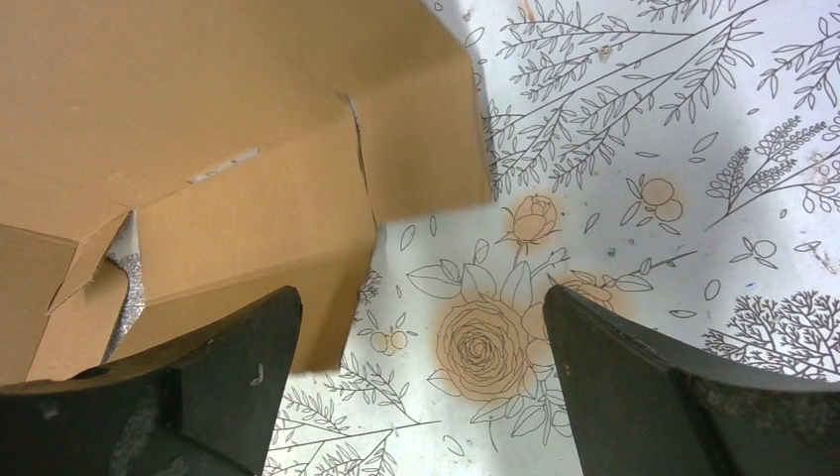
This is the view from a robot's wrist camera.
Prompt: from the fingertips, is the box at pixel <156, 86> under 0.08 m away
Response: No

